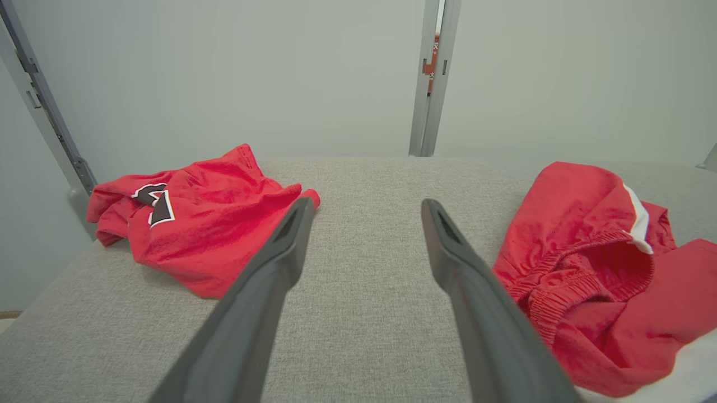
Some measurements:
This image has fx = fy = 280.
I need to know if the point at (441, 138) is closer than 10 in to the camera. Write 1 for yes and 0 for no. 0
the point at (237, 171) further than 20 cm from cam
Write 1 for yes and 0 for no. 1
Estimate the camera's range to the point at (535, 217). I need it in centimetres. Its depth is about 25.4 cm.
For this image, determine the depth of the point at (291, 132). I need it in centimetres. Its depth is about 74.6 cm.
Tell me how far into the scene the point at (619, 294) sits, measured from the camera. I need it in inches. Around 8.1 in.
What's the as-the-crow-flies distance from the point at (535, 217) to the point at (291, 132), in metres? Around 0.631 m.
